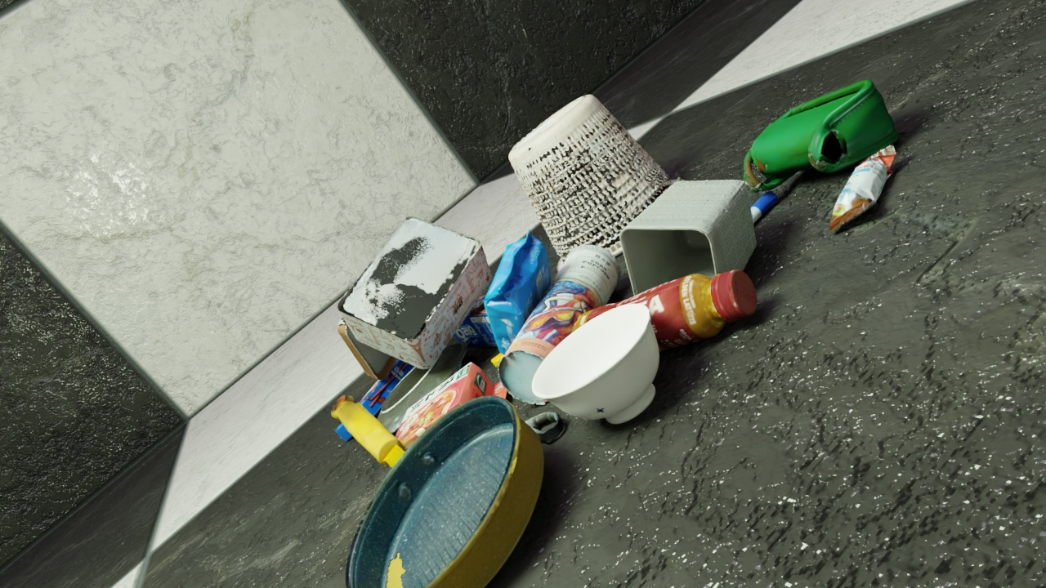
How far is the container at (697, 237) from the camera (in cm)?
71.6
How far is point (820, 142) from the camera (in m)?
0.73
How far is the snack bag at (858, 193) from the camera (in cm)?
67.3
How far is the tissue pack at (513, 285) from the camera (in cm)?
86.1
